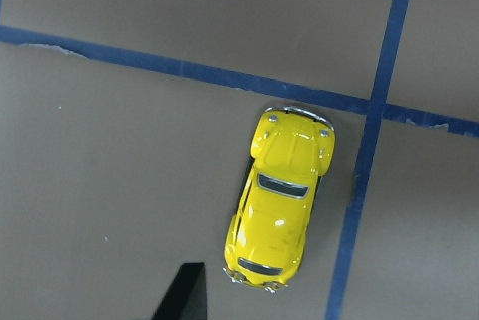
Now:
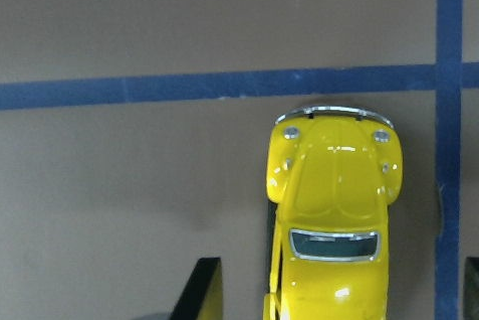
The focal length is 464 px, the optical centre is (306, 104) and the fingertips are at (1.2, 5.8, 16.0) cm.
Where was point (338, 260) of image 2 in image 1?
[281, 194]
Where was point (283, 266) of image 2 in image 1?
[250, 192]
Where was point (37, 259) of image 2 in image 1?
[98, 159]
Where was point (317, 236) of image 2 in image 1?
[273, 180]
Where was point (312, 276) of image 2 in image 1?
[265, 199]
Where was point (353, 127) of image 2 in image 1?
[310, 124]
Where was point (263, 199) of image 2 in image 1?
[247, 153]
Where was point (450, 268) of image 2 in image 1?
[352, 228]
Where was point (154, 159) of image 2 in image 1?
[188, 115]
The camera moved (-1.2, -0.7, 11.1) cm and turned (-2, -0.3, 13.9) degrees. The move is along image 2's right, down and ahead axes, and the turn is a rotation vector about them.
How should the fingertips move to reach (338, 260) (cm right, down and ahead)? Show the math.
Match in image 1: (281, 194)
Lens distortion: small
Without the rotation = (281, 194) rotated by (2, 0.3, -13.9) degrees = (304, 180)
Parallax in y = 180 - 260 = -80 px
Pixels from centre = 180 - 104 = 76 px
Depth = (focal length * move down - pixels from centre * move ahead) / parallax = (464 * (-0.7) - 76 * 11.1) / (-80) = (-324.8 - 843.6) / (-80) = -1168.4 / (-80) = 14.6 cm
Right of the camera = (x - centre x) * depth / focal length = (338 - 306) * 14.6 / 464 = 1.0 cm
Down from the camera = (y - centre y) * depth / focal length = (260 - 104) * 14.6 / 464 = 4.9 cm
From the fingertips = (right, down, depth) - fingertips = (1.0, 4.9, 14.6) - (1.2, 5.8, 16.0) = (-0.2, -0.9, -1.4) cm
Between the fingers? maybe
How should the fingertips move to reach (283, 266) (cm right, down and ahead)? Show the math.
Match in image 1: (250, 192)
Lens distortion: small
Without the rotation = (250, 192) rotated by (2, 0.3, -13.9) degrees = (273, 186)
Parallax in y = 186 - 266 = -80 px
Pixels from centre = 186 - 104 = 82 px
Depth = (focal length * move down - pixels from centre * move ahead) / parallax = (464 * (-0.7) - 82 * 11.1) / (-80) = (-324.8 - 910.2) / (-80) = -1235 / (-80) = 15.4 cm
Right of the camera = (x - centre x) * depth / focal length = (283 - 306) * 15.4 / 464 = -0.8 cm
Down from the camera = (y - centre y) * depth / focal length = (266 - 104) * 15.4 / 464 = 5.4 cm
From the fingertips = (right, down, depth) - fingertips = (-0.8, 5.4, 15.4) - (1.2, 5.8, 16.0) = (-2.0, -0.4, -0.6) cm
Between the fingers? yes
